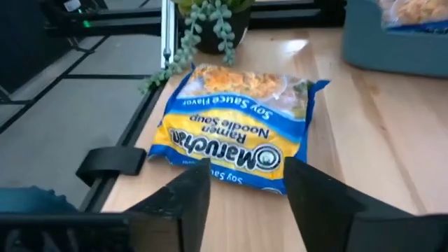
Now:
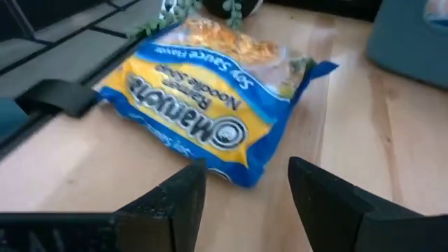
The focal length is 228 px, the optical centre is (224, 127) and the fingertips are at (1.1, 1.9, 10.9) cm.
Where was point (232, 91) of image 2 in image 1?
[258, 123]
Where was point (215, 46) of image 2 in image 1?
[229, 88]
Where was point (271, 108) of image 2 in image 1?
[293, 130]
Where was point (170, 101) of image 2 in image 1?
[214, 144]
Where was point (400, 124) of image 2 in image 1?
[387, 112]
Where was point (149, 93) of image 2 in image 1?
[194, 141]
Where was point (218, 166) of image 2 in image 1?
[269, 184]
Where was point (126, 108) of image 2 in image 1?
[178, 157]
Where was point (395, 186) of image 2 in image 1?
[401, 167]
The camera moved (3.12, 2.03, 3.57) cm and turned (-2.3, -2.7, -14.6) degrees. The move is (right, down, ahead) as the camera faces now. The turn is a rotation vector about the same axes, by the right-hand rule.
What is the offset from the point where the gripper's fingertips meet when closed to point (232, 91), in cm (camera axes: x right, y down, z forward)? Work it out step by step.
In image 1: (258, 123)
Lens distortion: small
Without the rotation = (258, 123) rotated by (2.3, 2.7, 14.6) degrees = (270, 124)
Shift in x = 270 - 232 = 38 px
Pixels from centre = 270 - 224 = 46 px
Depth = (focal length * move right - pixels from centre * move ahead) / shift = (228 * 3.12 - 46 * 3.57) / 38 = (711.36 - 164.22) / 38 = 547.14 / 38 = 14.4 cm
Right of the camera = (x - centre x) * depth / focal length = (232 - 224) * 14.4 / 228 = 0.5 cm
Down from the camera = (y - centre y) * depth / focal length = (91 - 127) * 14.4 / 228 = -2.3 cm
Offset = (right, down, depth) - fingertips = (0.5, -2.3, 14.4) - (1.1, 1.9, 10.9) = (-0.6, -4.2, 3.5) cm
Would the fingertips close on that exact spot? no
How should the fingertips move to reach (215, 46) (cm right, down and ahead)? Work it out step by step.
In image 1: (229, 88)
Lens distortion: small
Without the rotation = (229, 88) rotated by (2.3, 2.7, 14.6) degrees = (251, 82)
Shift in x = 251 - 215 = 36 px
Pixels from centre = 251 - 224 = 27 px
Depth = (focal length * move right - pixels from centre * move ahead) / shift = (228 * 3.12 - 27 * 3.57) / 36 = (711.36 - 96.39) / 36 = 614.97 / 36 = 17.1 cm
Right of the camera = (x - centre x) * depth / focal length = (215 - 224) * 17.1 / 228 = -0.7 cm
Down from the camera = (y - centre y) * depth / focal length = (46 - 127) * 17.1 / 228 = -6.1 cm
Offset = (right, down, depth) - fingertips = (-0.7, -6.1, 17.1) - (1.1, 1.9, 10.9) = (-1.8, -8.0, 6.2) cm
Would the fingertips close on that exact spot? no
